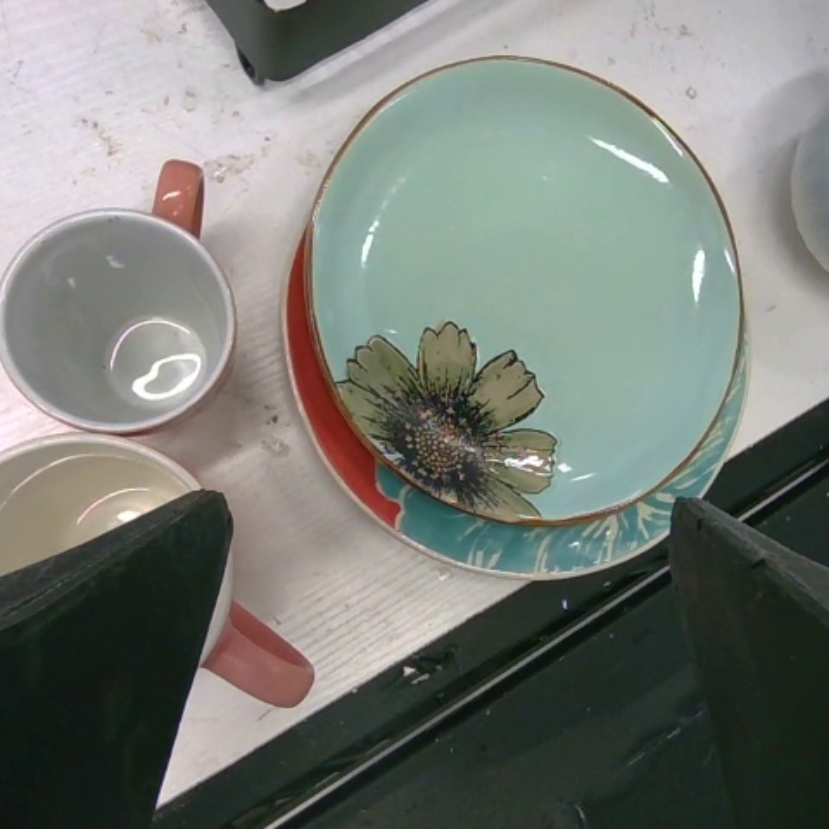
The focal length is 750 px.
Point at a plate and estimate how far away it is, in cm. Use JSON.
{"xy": [524, 284], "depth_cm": 33.5}
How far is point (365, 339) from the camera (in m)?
0.307
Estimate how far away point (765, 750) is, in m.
0.099
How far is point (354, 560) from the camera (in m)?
0.325
